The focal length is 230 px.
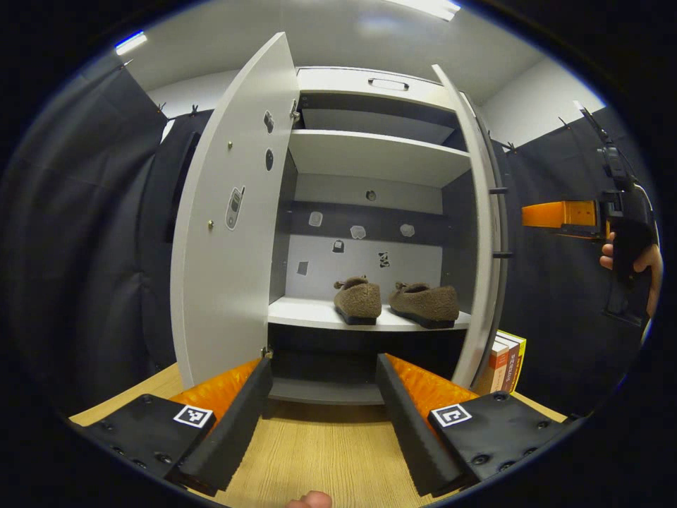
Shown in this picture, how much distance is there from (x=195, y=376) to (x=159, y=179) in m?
1.082

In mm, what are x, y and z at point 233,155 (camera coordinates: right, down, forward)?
(-119, -130, 216)

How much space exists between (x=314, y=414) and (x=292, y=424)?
8.0 centimetres

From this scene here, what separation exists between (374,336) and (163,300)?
926 mm

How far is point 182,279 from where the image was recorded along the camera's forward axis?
15.7 centimetres

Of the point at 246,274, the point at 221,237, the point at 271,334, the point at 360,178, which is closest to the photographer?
the point at 221,237

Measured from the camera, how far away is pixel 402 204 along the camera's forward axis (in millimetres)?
728

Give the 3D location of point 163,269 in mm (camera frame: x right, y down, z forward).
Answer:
(-791, 76, 796)

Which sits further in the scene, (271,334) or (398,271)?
(398,271)

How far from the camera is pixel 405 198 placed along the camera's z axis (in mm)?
727

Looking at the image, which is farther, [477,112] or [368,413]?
[368,413]

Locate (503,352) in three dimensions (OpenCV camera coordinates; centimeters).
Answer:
(35.3, 23.0, 33.6)

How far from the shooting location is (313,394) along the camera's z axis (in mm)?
461

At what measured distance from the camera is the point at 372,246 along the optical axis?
731mm

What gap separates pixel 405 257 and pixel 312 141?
0.497 meters

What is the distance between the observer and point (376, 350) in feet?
2.353

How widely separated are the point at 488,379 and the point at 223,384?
0.526 meters

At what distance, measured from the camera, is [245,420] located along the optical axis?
76 mm

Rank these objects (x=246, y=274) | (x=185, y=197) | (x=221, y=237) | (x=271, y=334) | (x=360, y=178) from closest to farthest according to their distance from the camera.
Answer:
(x=185, y=197) → (x=221, y=237) → (x=246, y=274) → (x=271, y=334) → (x=360, y=178)

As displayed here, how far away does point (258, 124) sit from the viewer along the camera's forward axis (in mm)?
261

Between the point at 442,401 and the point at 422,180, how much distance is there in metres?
0.740

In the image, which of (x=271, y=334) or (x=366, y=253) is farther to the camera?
(x=366, y=253)

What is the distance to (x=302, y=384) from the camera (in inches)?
19.85
